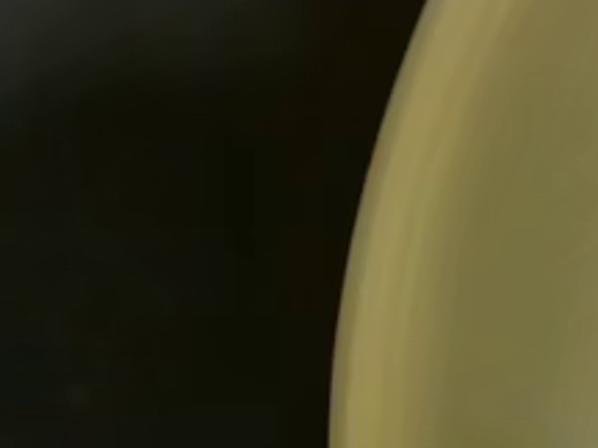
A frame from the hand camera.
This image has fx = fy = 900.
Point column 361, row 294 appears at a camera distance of 9 cm.
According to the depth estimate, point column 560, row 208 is 9 cm from the camera.
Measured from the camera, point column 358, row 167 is 9 cm away.
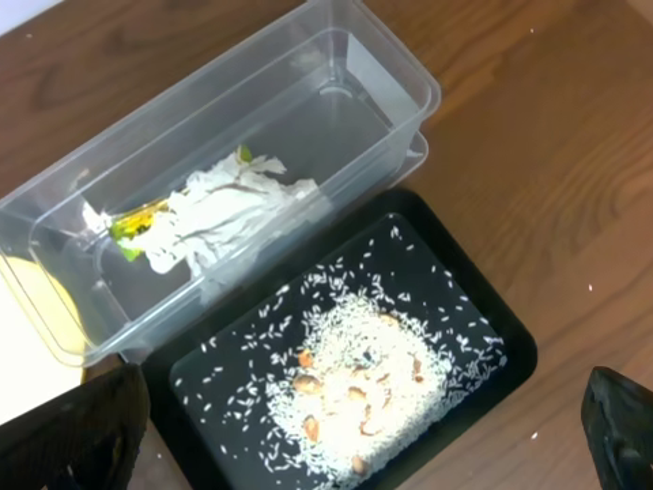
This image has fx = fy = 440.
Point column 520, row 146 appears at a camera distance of 41 cm.
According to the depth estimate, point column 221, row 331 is 39 cm from the camera.
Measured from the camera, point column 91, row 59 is 46 cm away.
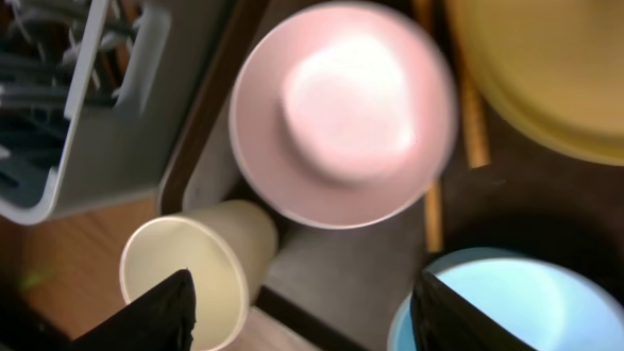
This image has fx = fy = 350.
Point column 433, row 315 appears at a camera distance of 8 cm.
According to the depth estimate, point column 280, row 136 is 22 cm from the camera.
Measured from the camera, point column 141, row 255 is 19 cm away.
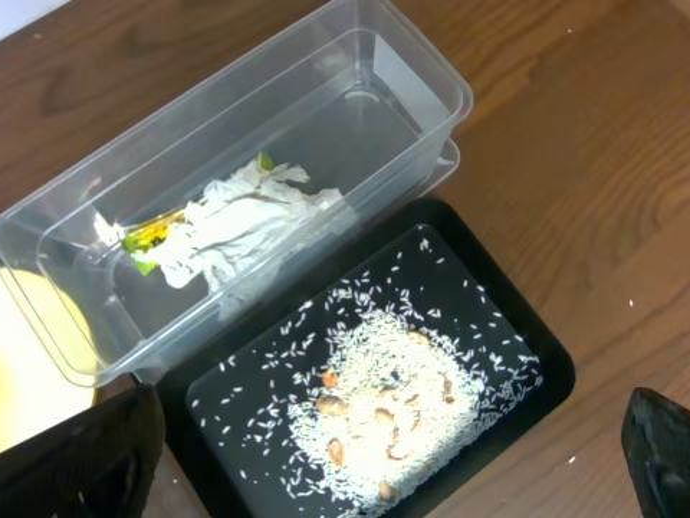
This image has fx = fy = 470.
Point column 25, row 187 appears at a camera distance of 44 cm.
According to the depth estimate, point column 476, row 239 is 38 cm from the camera.
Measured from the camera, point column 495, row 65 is 45 cm away.
